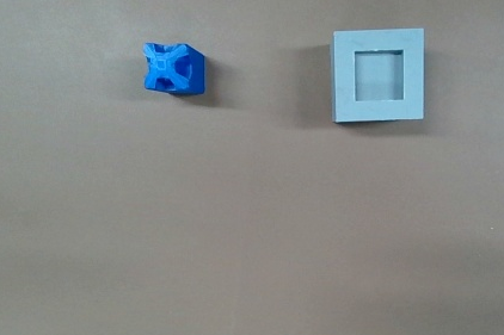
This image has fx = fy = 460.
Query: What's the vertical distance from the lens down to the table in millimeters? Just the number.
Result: 556
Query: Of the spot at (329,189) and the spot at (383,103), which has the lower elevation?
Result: spot at (329,189)
